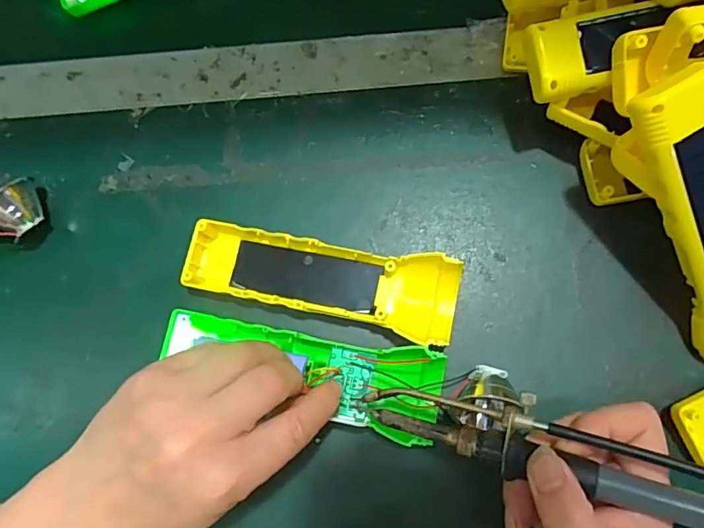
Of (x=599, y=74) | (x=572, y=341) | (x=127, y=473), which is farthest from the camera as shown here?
(x=572, y=341)

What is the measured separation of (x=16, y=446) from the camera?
324mm

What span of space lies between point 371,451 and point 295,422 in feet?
0.277

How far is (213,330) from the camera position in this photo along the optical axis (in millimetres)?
316

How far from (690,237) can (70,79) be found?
15.74 inches

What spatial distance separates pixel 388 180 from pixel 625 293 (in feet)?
0.534

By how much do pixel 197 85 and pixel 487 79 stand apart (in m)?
0.196

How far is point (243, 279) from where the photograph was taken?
327 mm

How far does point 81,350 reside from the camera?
1.095ft

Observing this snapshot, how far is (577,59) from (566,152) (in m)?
0.068

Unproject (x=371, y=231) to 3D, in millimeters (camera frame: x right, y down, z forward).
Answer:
(13, -21, 329)

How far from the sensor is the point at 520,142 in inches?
13.12

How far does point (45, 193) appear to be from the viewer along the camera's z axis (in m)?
0.354

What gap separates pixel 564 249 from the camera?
318 millimetres

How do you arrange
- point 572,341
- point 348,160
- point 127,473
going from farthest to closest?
point 348,160, point 572,341, point 127,473

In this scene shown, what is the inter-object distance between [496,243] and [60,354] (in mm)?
281

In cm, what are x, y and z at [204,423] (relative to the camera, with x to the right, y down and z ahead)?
(-5.9, 6.4, 21.3)

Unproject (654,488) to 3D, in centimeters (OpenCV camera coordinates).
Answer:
(13.3, 9.9, 22.2)

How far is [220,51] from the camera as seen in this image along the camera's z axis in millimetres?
364

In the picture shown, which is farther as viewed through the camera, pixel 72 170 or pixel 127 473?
pixel 72 170

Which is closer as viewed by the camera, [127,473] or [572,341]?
[127,473]

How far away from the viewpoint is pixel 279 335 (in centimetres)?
30.8

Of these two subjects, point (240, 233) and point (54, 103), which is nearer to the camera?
point (240, 233)
